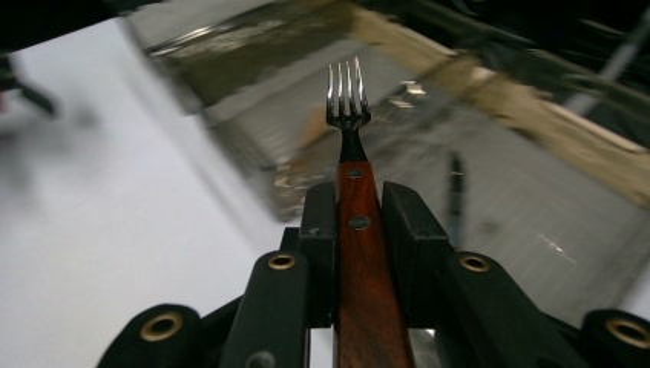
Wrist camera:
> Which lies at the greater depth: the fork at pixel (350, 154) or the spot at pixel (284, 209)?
The spot at pixel (284, 209).
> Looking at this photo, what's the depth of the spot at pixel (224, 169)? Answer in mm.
324 millimeters.
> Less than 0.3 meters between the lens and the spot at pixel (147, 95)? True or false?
False.
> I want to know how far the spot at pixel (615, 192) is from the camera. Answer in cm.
28.3 centimeters.
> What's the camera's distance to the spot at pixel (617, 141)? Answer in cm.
27.8 centimeters.
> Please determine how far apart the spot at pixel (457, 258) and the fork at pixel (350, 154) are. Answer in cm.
7.7 centimeters.
